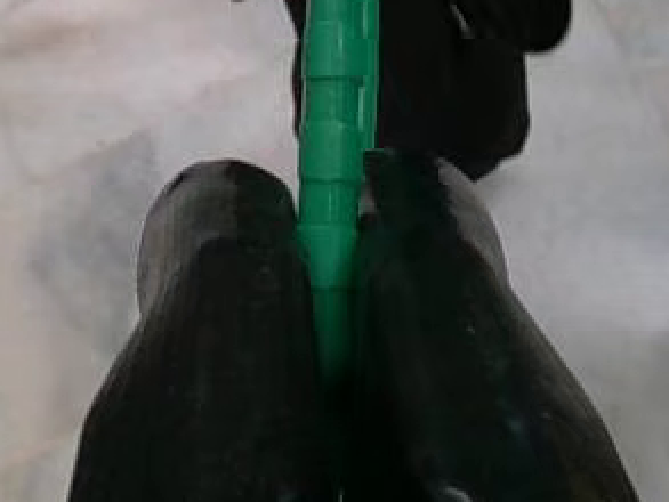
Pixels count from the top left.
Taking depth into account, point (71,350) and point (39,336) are 3.5 cm apart.
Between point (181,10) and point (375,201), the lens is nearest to point (375,201).
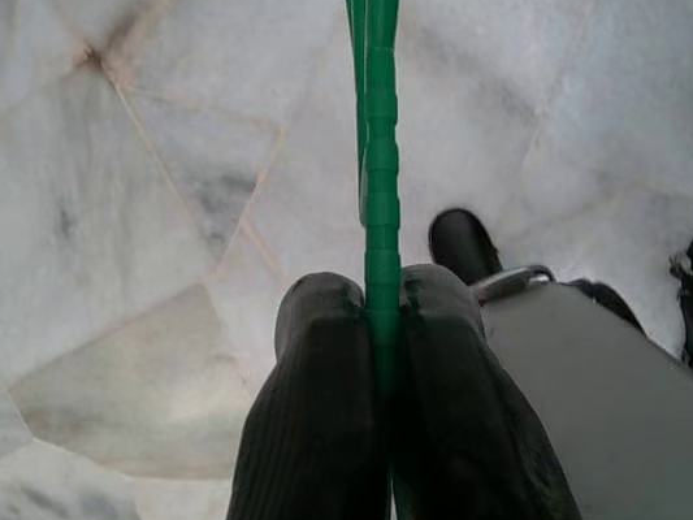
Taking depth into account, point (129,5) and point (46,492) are 67.2 cm apart.
